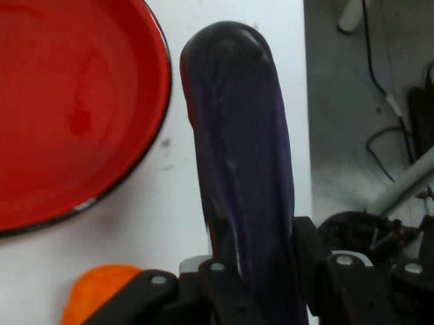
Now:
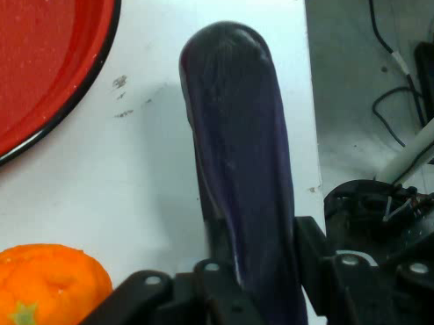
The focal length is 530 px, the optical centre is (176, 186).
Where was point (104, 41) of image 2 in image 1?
[159, 118]
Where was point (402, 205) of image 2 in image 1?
[387, 236]
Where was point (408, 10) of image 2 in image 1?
[403, 57]
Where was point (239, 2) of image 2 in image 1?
hidden
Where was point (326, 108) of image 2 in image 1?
[324, 143]
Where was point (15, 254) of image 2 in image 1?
[104, 270]
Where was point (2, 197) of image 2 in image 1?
[82, 227]
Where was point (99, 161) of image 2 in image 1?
[151, 203]
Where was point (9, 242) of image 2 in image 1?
[87, 260]
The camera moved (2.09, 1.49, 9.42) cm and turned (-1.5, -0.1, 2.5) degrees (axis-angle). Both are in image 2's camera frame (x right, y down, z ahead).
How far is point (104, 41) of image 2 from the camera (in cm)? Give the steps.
Match in image 1: (159, 118)
Lens distortion: small
With the camera's turn undone = (159, 118) rotated by (1.5, 0.1, -2.5) degrees = (157, 105)
Parallax in y = 105 - 41 = 64 px
Pixels from centre = 105 - 186 = -81 px
Depth = (focal length * move down - pixels from centre * move ahead) / parallax = (530 * 1.49 - (-81) * 9.42) / 64 = (789.7 - (-763.02)) / 64 = 1552.72 / 64 = 24.3 cm
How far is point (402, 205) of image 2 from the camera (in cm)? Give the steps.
Match in image 1: (387, 236)
Lens distortion: small
With the camera's turn undone = (387, 236) rotated by (1.5, 0.1, -2.5) degrees = (389, 213)
Parallax in x = 389 - 402 = -13 px
Pixels from centre = 389 - 176 = 213 px
Depth = (focal length * move right - pixels from centre * move ahead) / parallax = (530 * 2.09 - 213 * 9.42) / (-13) = (1107.7 - 2006.46) / (-13) = -898.76 / (-13) = 69.1 cm
